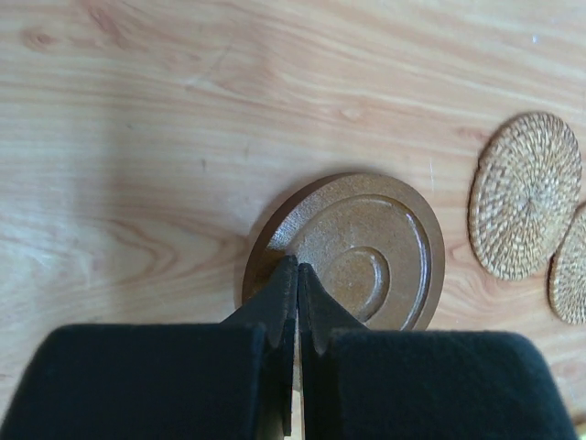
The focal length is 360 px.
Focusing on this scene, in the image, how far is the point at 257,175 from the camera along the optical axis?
14.7 cm

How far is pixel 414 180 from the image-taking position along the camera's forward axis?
0.606ft

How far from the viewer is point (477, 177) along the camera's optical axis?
20.4 centimetres

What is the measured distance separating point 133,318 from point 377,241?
0.110 metres

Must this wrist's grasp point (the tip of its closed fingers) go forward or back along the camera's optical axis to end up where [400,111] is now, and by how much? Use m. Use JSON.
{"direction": "forward", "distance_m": 0.023}

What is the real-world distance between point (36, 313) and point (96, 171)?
0.053m

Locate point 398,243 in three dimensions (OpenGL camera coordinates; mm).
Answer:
(49, -10, -176)

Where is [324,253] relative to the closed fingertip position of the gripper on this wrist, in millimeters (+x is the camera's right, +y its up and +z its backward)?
(12, 5, -9)

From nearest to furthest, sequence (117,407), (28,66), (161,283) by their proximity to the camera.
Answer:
1. (117,407)
2. (28,66)
3. (161,283)

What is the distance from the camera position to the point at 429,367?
32 mm

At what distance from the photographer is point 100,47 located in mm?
114

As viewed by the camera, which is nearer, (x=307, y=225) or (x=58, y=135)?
(x=58, y=135)

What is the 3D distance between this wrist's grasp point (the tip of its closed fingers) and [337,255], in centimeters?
2.2

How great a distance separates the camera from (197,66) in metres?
0.128

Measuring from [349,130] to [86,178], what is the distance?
0.107 metres

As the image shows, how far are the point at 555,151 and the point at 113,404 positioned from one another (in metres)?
0.278

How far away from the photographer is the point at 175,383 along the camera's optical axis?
0.031 metres

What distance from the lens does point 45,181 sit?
0.115 meters

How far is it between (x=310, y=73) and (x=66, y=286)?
4.85 inches

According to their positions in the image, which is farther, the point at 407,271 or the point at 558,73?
the point at 558,73

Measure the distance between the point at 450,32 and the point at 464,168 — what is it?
2.77 inches

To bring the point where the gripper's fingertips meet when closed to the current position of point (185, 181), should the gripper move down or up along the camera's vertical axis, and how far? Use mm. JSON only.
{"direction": "up", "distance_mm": 34}

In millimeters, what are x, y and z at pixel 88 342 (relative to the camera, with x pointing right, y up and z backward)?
(-20, -11, -33)

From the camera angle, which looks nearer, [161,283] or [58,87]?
[58,87]

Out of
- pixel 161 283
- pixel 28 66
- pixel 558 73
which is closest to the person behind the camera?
pixel 28 66

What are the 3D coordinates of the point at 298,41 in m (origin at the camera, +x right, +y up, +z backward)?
(0.000, 0.073, -0.143)

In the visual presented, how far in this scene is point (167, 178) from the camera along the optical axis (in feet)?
0.431
